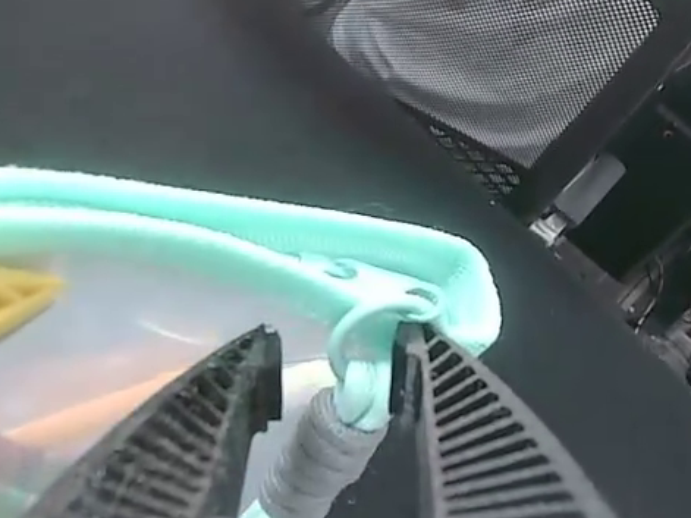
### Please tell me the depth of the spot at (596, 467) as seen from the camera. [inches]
Roughly 15.2 in from the viewpoint.

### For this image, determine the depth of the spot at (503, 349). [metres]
The depth is 0.411 m.

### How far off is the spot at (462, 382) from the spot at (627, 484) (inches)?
I'd say 12.9 in.

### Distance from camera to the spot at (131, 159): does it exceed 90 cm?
no

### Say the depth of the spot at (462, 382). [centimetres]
The spot at (462, 382) sits about 11.6 cm away.

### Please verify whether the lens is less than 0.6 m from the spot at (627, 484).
yes

